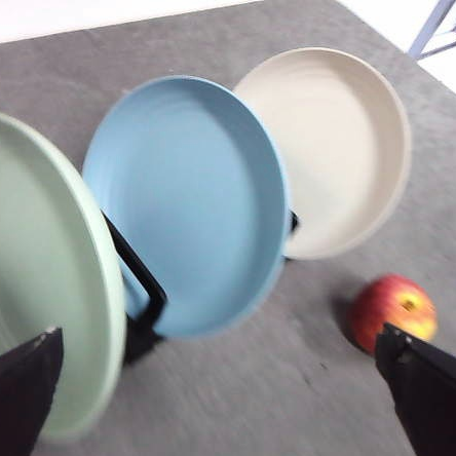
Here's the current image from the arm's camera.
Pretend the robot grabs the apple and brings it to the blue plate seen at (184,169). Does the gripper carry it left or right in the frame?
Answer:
left
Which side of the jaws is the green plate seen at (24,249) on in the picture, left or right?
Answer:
left
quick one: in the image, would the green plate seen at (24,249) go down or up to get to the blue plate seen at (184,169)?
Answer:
up
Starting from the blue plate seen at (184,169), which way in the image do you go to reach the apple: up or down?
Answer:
down
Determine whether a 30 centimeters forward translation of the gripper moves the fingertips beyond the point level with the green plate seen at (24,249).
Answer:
Yes
